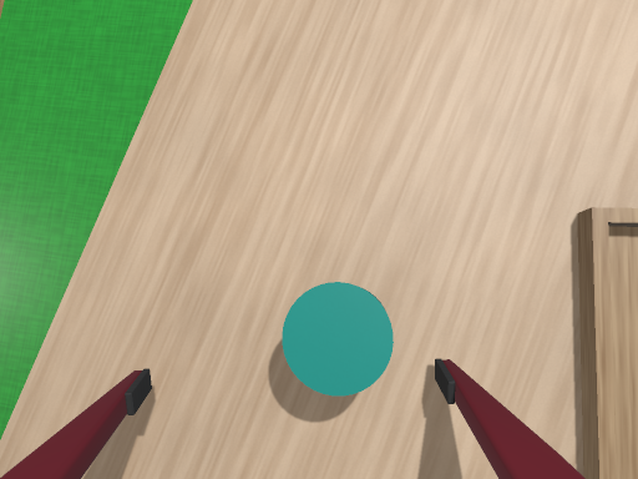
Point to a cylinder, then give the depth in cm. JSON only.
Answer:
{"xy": [338, 338], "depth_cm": 13.9}

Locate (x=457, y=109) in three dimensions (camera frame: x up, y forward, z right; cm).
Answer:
(5.3, 17.9, 5.6)

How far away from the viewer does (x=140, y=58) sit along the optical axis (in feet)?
0.67

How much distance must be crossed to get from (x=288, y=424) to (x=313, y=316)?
5.8cm

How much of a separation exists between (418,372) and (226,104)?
136 millimetres

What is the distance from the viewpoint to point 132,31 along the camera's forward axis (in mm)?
205

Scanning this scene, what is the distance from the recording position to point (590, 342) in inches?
6.10

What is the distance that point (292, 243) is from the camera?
7.13 inches

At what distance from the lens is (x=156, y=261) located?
188 mm

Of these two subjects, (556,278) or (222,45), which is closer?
(556,278)

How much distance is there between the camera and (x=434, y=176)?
17.7 centimetres

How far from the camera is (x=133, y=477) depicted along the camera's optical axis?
0.584 feet

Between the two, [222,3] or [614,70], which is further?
[222,3]

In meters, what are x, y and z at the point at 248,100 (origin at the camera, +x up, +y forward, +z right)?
(0.060, 0.191, -0.030)

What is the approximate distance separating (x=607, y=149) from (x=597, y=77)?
2.9 centimetres

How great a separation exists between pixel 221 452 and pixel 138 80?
0.539 ft

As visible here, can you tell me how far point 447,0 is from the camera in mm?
185
